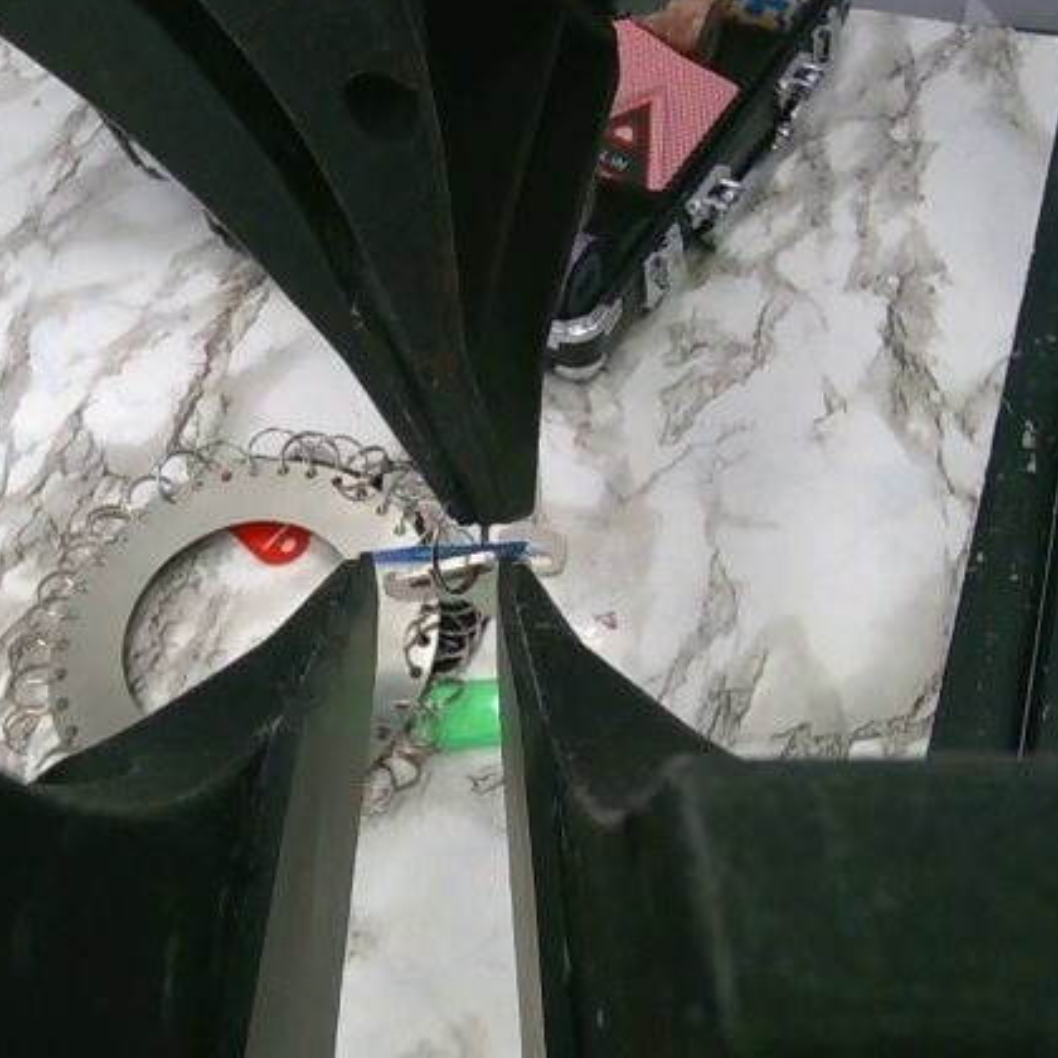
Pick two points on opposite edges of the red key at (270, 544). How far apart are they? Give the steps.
Physical size ≈ 2.5 cm
Endpoints: (243, 544), (308, 544)
Size in the image = 308 - 243 = 65 px
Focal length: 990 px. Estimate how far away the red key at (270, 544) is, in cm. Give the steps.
Depth = focal length * physical size / size in the image = 990 * 2.5 / 65 = 38.1 cm
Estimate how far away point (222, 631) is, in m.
0.354
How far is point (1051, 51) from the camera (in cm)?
51.4
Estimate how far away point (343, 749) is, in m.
0.111
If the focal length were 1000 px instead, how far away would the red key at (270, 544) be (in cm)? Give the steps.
Depth = focal length * physical size / size in the image = 1000 * 2.5 / 65 = 38.5 cm
